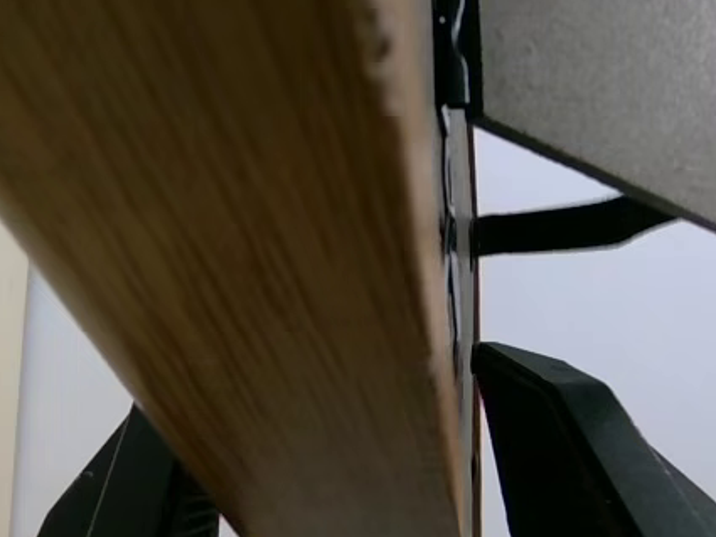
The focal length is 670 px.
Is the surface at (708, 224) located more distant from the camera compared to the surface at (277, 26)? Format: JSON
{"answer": true}
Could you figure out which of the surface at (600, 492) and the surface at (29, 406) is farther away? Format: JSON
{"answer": "surface at (29, 406)"}
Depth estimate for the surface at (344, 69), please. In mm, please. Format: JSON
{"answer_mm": 46}
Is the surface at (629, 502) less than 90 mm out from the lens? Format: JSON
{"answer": true}
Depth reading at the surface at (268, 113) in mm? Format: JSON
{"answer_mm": 47}
